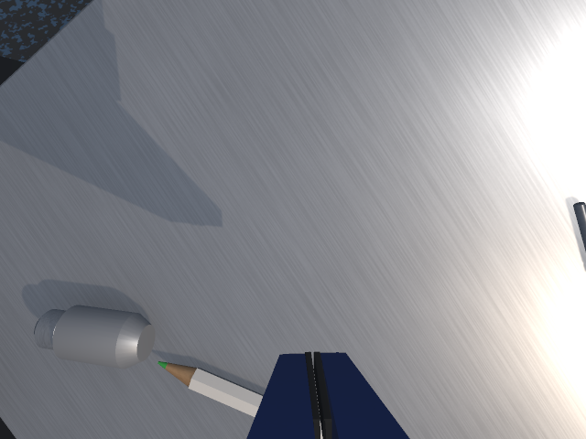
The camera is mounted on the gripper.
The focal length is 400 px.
Depth estimate for the pencil at [217, 388], please. Use centimeters. 17.5
Check: point [209, 92] nearer than 9.9 cm to camera? Nope
Which is nearest the camera out of point [555, 23] and point [492, 326]? point [555, 23]
What distance separates point [41, 309] from the camera in centimeters? 19.4
Find the distance between point [24, 191] and the camera. Use centimeters. 18.4
How far from the camera would you say point [263, 322] is in centimeters? 17.6
Length of the straight line joining point [492, 326] and the pencil at [217, 388] in centimeters? 11.9
